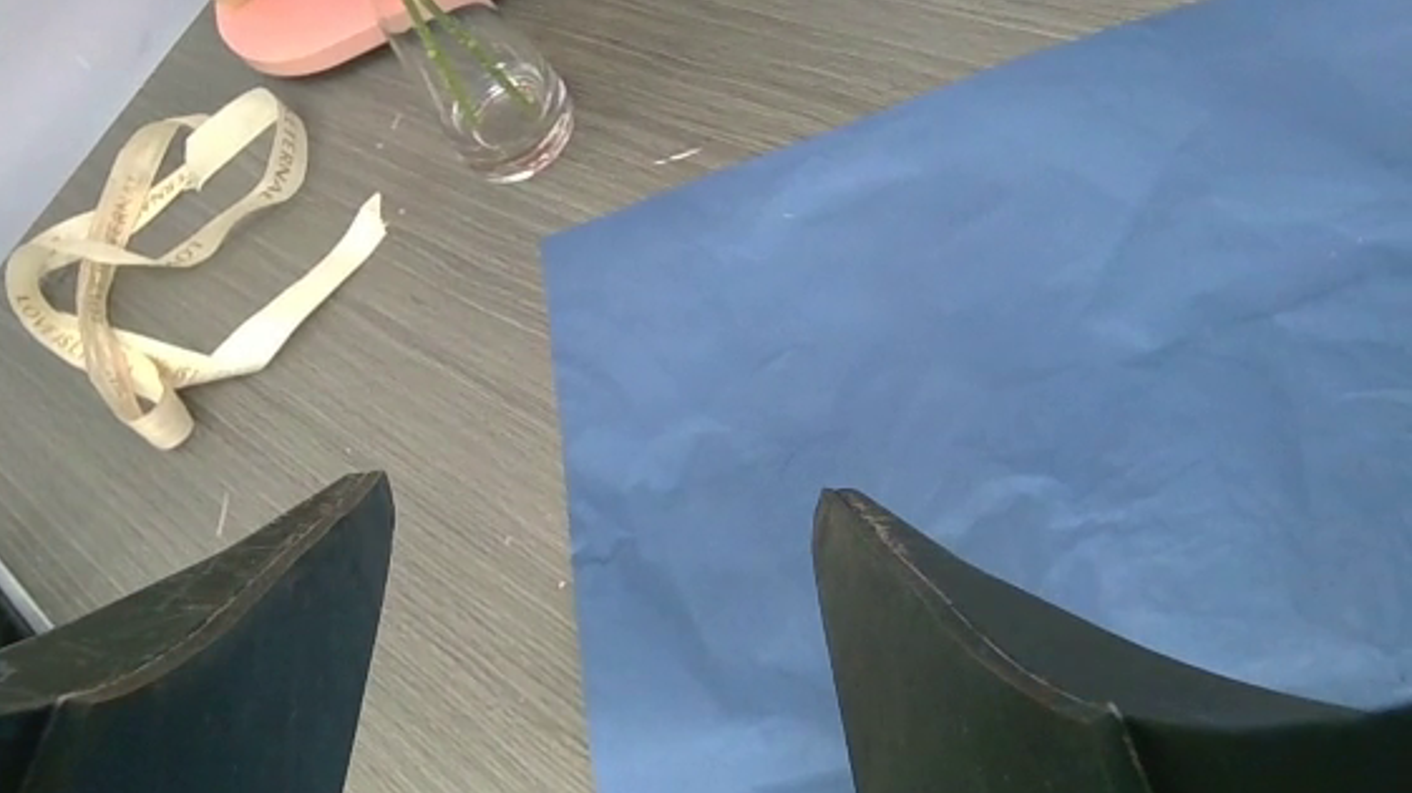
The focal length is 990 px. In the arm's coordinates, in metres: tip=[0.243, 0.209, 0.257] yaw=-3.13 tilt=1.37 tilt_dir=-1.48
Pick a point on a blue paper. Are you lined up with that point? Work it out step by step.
Blue paper: at (1078, 305)
Going straight down, the gripper lands at: (866, 738)
Offset right in the image ≈ 0.100 m
Offset up in the image ≈ 0.153 m
Image right, in the arm's axes = (cos(yaw), sin(yaw)) = (cos(-3.13), sin(-3.13)) = (-1.000, -0.012)
Image up, in the arm's axes = (-sin(yaw), cos(yaw)) = (0.012, -1.000)
Move = offset right × image right + offset up × image up = 0.100 × (-1.000, -0.012) + 0.153 × (0.012, -1.000) = (-0.098, -0.154) m
Target = tip + move = (0.243, 0.209) + (-0.098, -0.154) = (0.145, 0.055) m
Length of the move = √((-0.098)² + (-0.154)²) = 0.183 m
Lined up (within 0.02 m)? 0.183 ≥ 0.02, so no
